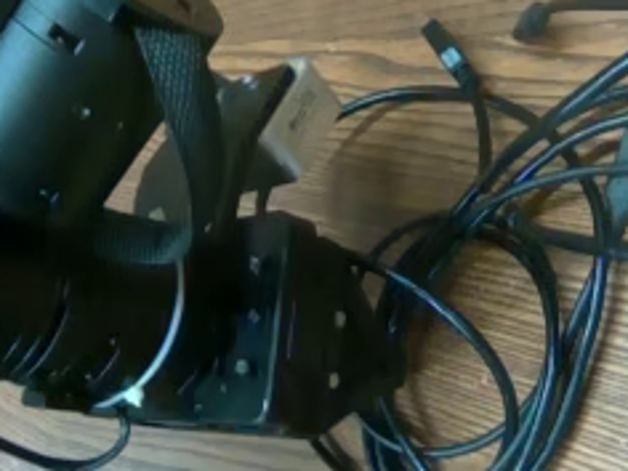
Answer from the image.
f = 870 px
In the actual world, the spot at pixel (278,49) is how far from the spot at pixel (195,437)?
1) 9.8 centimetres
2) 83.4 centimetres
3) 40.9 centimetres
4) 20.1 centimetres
4
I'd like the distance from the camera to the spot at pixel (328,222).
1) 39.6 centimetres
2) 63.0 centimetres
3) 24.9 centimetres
1
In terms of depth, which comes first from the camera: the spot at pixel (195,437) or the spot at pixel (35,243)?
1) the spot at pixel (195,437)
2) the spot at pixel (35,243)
2
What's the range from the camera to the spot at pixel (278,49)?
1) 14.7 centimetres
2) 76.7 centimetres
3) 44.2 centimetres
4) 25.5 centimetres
3
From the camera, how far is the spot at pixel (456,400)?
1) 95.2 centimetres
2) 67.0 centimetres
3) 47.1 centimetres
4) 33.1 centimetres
4
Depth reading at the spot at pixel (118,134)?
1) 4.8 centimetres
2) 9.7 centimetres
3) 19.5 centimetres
3
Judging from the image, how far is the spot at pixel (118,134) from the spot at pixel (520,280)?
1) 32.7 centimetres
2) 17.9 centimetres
2
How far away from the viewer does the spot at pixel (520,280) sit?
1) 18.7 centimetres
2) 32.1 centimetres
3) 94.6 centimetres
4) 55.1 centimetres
2
